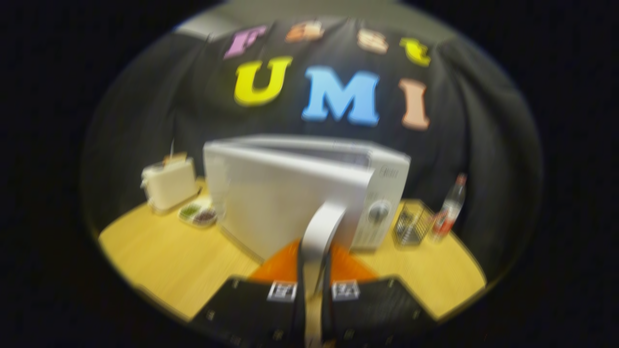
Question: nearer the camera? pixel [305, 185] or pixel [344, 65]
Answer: pixel [305, 185]

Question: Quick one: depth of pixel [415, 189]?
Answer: 25.1 inches

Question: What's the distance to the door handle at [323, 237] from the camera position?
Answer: 4.3 inches

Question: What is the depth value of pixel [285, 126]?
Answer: 25.3 inches

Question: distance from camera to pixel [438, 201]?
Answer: 24.9 inches

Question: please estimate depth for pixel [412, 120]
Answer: 22.3 inches

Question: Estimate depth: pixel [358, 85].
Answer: 21.8 inches

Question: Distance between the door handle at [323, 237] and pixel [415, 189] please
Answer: 27.9 inches

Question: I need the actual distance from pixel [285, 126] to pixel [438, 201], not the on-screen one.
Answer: 34.1 inches

